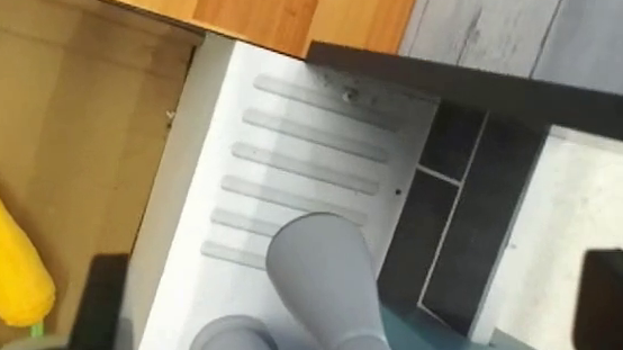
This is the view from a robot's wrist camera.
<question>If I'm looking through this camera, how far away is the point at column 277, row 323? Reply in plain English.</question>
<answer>The estimated depth of the point at column 277, row 323 from the camera is 44.4 cm.</answer>
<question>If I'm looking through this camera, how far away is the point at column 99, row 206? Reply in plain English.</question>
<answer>The estimated depth of the point at column 99, row 206 from the camera is 50.7 cm.</answer>
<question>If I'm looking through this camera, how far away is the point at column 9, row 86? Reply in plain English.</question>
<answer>The estimated depth of the point at column 9, row 86 from the camera is 46.7 cm.</answer>
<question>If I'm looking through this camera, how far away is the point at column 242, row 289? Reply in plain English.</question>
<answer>The estimated depth of the point at column 242, row 289 from the camera is 43.7 cm.</answer>
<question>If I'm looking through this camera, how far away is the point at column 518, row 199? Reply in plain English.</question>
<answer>The estimated depth of the point at column 518, row 199 from the camera is 36.3 cm.</answer>
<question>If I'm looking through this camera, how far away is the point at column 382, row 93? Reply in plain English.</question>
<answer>The estimated depth of the point at column 382, row 93 from the camera is 44.1 cm.</answer>
